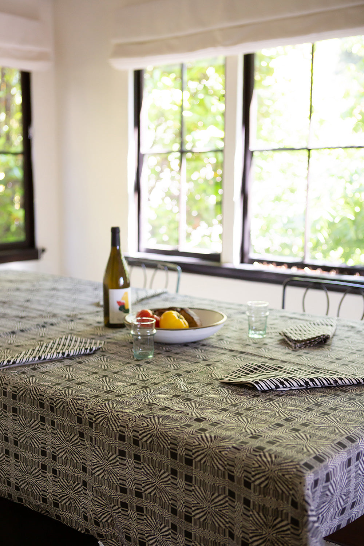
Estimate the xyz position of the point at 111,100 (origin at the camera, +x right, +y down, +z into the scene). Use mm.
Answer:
(-545, -1327, 4109)

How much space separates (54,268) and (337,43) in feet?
9.30

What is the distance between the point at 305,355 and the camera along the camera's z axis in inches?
57.1

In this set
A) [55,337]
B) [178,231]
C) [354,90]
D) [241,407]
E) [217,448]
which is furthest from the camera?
[178,231]

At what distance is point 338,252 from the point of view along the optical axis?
3.22 metres

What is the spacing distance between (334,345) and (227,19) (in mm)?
2490

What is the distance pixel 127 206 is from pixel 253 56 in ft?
4.67

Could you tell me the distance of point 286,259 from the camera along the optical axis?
3443 mm

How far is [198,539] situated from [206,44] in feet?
10.3

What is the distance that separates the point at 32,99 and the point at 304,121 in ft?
7.43

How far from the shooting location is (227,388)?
3.91ft

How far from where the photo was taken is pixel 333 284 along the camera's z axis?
7.00 feet

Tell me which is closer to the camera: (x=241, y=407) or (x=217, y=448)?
(x=217, y=448)

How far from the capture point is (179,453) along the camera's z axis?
0.96m

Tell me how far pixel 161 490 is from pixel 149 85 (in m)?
3.49

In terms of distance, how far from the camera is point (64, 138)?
14.6 ft

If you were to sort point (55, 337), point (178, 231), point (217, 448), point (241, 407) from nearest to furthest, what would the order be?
1. point (217, 448)
2. point (241, 407)
3. point (55, 337)
4. point (178, 231)

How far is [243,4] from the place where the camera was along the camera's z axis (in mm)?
3227

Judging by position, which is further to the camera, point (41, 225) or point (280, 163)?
point (41, 225)

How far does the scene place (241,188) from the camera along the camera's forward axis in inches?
140

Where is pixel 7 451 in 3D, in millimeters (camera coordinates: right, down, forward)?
(-411, 421, 1255)

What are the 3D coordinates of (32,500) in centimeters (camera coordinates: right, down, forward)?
(-34, 51, 120)

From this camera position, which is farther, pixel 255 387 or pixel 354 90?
pixel 354 90
